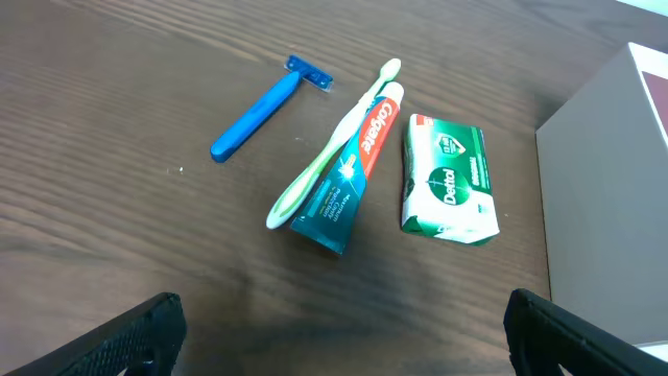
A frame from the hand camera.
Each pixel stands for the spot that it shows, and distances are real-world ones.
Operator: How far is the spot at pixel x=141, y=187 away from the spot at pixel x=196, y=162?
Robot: 35 mm.
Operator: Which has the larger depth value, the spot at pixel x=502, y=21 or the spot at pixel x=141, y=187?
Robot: The spot at pixel x=502, y=21.
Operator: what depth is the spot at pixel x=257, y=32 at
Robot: 294 mm.
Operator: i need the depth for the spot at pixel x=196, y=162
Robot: 217 mm.
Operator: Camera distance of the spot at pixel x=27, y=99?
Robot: 216 mm.
